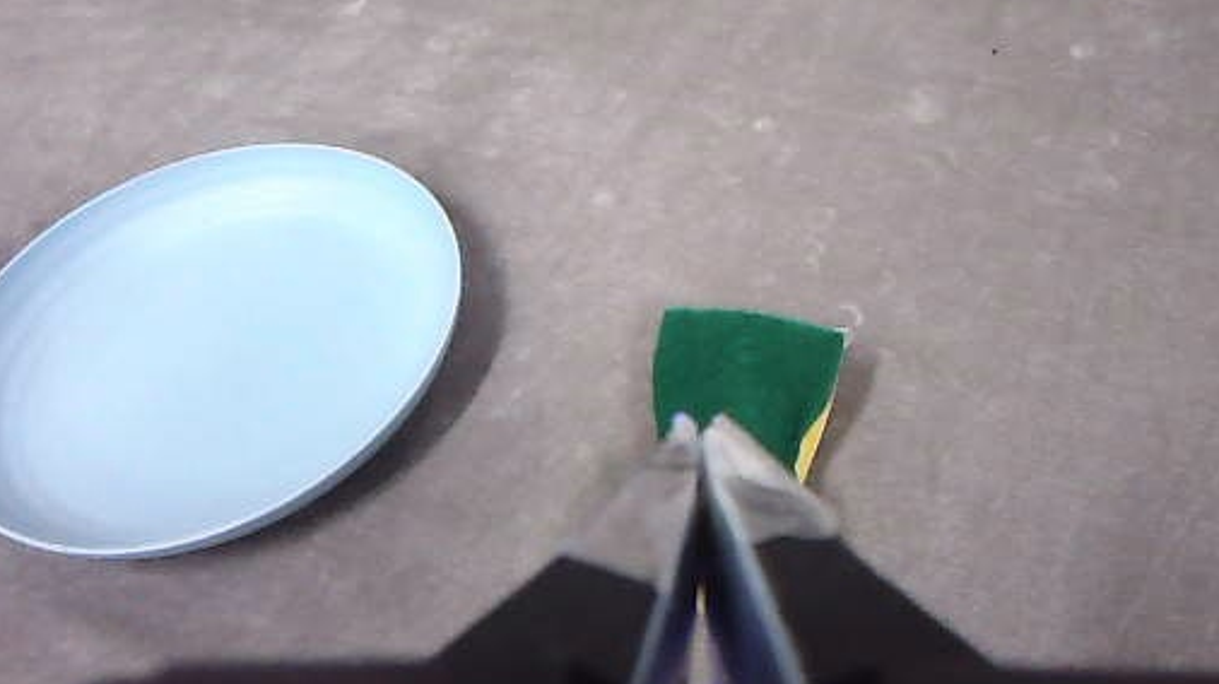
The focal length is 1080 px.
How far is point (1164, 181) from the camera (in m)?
0.465
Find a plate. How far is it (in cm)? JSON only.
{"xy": [198, 343], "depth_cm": 44.1}
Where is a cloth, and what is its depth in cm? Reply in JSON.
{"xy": [745, 369], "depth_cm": 37.1}
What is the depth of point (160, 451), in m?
0.405
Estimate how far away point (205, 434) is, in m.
0.409
